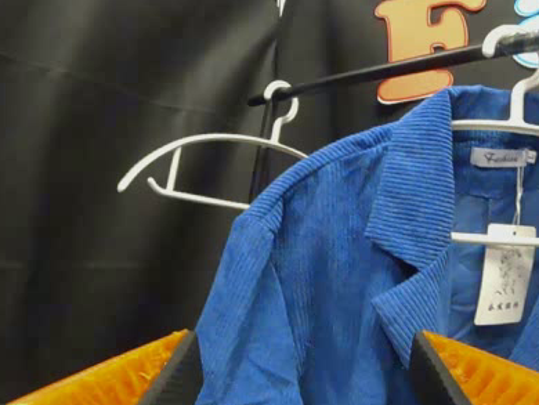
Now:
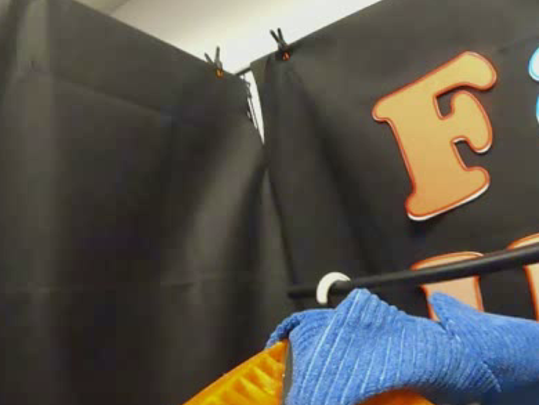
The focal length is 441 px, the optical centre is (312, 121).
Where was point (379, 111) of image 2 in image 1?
[380, 9]
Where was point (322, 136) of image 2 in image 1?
[329, 21]
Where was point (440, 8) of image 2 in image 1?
out of view
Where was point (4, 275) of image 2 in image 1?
[36, 49]
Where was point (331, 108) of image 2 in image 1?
[343, 0]
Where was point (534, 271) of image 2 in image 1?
hidden
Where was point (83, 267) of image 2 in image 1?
[97, 62]
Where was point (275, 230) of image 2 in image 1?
hidden
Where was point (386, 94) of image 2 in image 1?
out of view
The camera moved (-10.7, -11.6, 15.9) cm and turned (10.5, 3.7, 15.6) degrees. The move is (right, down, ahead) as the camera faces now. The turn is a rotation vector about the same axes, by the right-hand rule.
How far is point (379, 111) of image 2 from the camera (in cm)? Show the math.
Match in image 1: (380, 9)
Lens distortion: too large to triangulate
Depth ≈ 93.7 cm
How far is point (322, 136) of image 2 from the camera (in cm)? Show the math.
Match in image 1: (329, 21)
Lens distortion: too large to triangulate
Depth ≈ 101.5 cm
